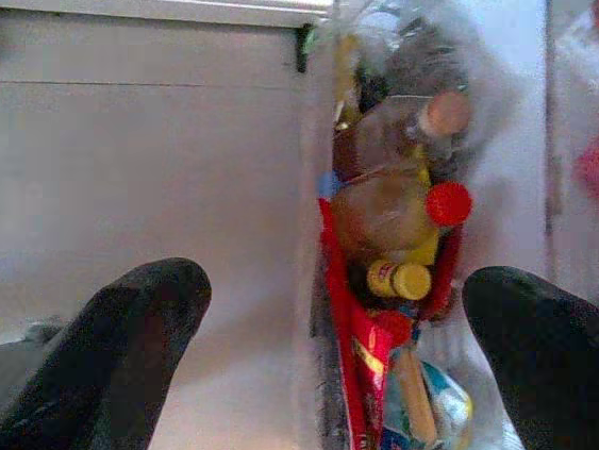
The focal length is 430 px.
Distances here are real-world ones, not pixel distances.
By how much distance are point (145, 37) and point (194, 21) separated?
0.230 feet

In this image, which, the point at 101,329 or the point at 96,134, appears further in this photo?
the point at 96,134

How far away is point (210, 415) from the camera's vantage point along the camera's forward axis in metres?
0.622

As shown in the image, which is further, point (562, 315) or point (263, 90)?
point (263, 90)

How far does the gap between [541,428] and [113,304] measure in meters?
0.078

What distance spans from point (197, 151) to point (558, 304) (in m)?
0.574

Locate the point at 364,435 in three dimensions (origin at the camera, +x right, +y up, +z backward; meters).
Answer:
(0.055, -0.178, -0.362)

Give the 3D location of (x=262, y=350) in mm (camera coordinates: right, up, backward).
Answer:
(-56, -187, -640)

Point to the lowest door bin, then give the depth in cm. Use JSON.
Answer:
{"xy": [383, 297], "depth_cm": 39.2}

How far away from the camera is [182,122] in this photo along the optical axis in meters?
0.593

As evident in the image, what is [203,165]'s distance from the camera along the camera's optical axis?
606 mm

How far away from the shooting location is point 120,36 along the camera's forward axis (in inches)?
21.97

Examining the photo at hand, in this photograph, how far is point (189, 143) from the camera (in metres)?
0.598

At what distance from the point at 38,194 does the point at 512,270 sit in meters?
0.580

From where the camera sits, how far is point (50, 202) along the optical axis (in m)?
0.541

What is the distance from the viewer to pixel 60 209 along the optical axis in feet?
1.787

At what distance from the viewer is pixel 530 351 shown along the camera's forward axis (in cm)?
8.0

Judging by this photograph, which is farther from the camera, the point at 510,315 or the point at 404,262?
the point at 404,262
